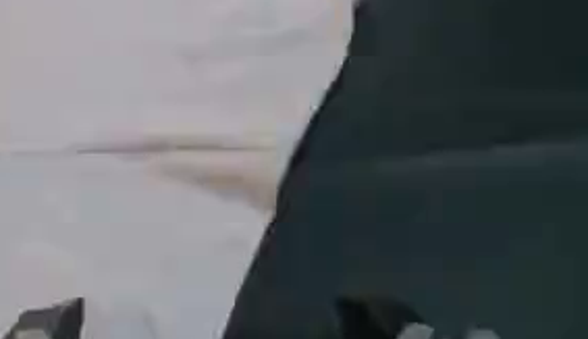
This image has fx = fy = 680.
sensor-to-surface at [165, 171] distance ... 28.3 cm
Euclidean distance the surface at [549, 236] to the surface at [179, 256] ... 13.8 cm
lens-to-surface at [113, 67] distance ... 33.3 cm
range the surface at [165, 171] to the surface at [113, 67] ... 8.1 cm
range to the surface at [451, 252] ... 26.3 cm
which farther the surface at [462, 3] or the surface at [179, 256] ... the surface at [462, 3]
distance from camera to the surface at [549, 236] ... 27.0 cm
